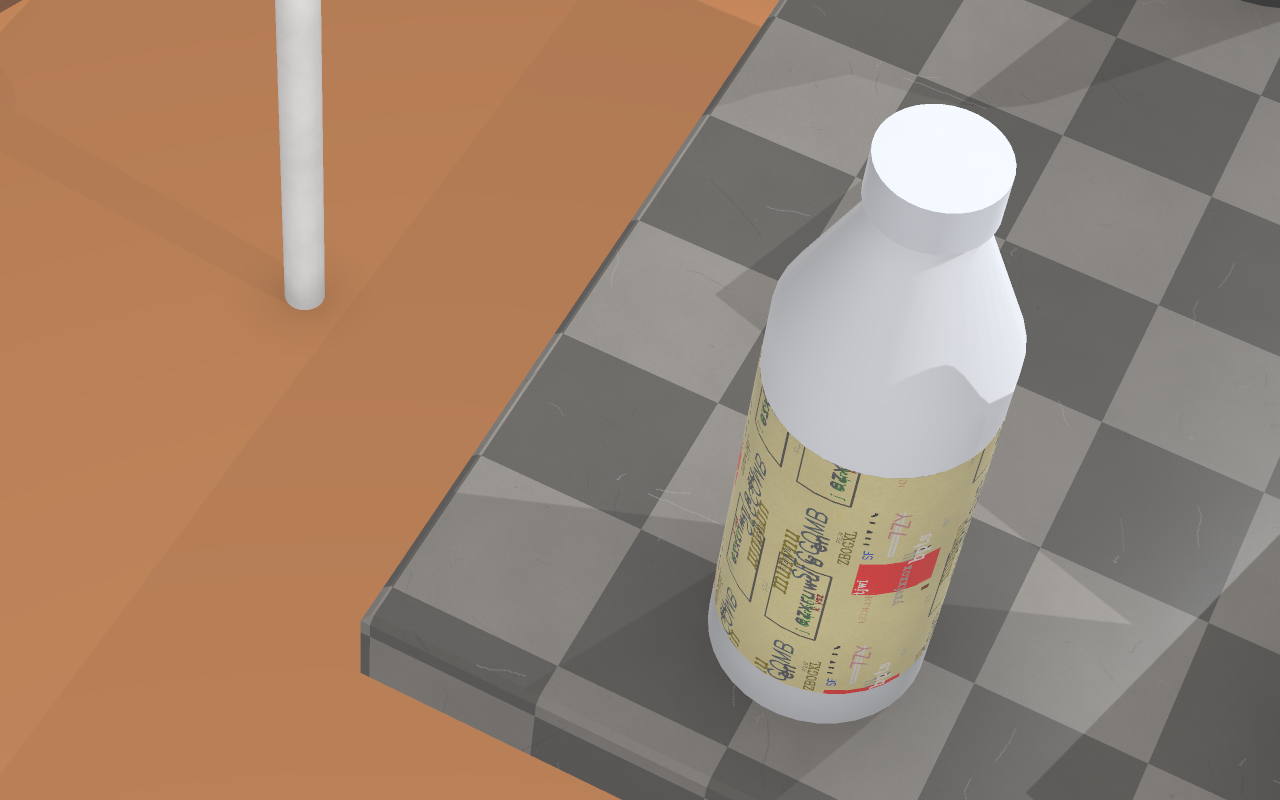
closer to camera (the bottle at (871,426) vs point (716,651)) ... the bottle at (871,426)
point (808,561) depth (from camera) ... 610 mm
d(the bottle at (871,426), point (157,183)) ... 1391 mm
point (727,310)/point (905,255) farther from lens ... point (727,310)
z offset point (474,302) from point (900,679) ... 1187 mm
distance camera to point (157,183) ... 1886 mm
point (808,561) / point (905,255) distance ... 97 mm
